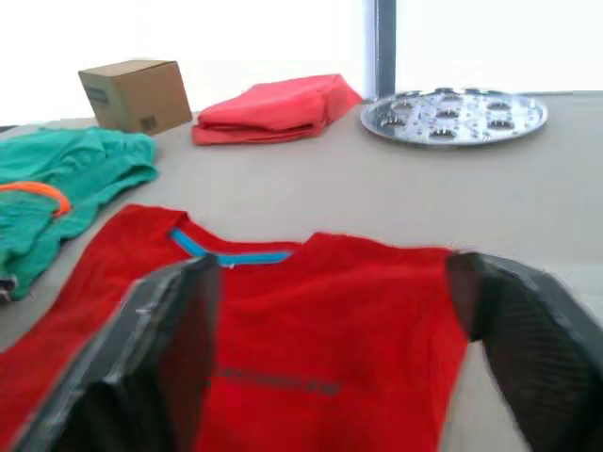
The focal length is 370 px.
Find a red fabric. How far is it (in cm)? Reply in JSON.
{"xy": [287, 110], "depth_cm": 44.1}
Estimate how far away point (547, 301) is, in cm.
6.5
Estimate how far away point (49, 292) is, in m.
0.24
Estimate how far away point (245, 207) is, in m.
0.29
